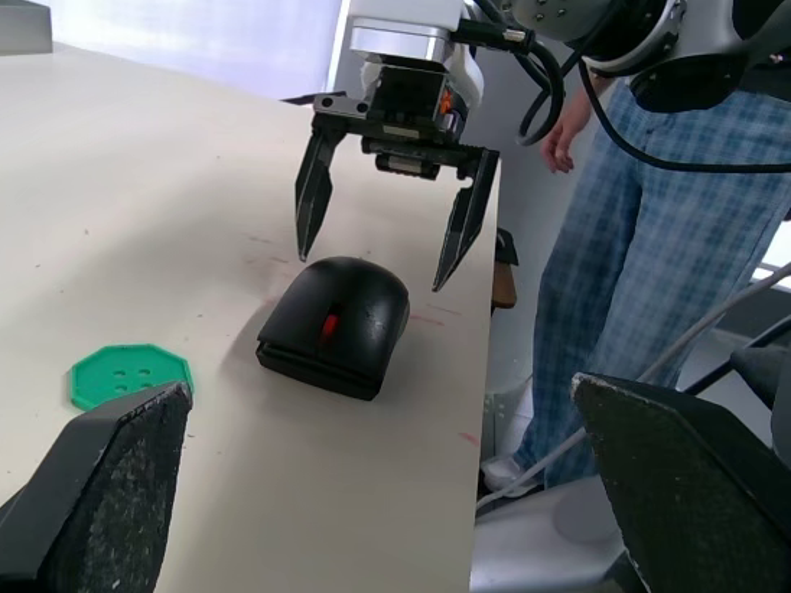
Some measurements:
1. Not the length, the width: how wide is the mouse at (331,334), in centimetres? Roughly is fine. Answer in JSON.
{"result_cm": 6}
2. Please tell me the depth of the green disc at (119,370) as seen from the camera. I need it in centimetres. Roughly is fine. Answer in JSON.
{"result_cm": 23}
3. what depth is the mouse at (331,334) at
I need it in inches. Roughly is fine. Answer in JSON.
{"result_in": 10}
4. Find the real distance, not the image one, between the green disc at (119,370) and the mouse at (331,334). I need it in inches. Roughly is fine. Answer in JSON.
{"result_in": 4}
